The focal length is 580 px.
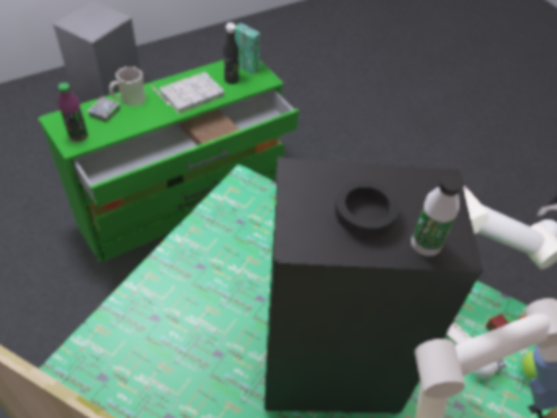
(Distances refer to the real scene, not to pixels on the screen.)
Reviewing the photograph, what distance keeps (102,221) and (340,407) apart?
4.047 ft

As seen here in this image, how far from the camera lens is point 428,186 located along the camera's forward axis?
3.319 ft

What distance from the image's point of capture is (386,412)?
133.1 centimetres

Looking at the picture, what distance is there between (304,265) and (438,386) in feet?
0.883

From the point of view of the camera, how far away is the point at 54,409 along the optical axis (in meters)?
1.012

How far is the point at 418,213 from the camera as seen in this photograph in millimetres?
969

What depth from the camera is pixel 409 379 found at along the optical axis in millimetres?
1193

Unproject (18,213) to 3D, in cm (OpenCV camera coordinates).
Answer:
(-110.4, 2.4, 259.0)

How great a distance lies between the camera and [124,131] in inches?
82.66

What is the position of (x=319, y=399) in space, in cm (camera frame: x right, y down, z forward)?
(9.2, 43.2, 127.6)

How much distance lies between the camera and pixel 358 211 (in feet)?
3.164

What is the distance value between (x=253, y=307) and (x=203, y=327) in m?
0.140

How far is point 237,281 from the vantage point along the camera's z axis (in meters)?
1.571
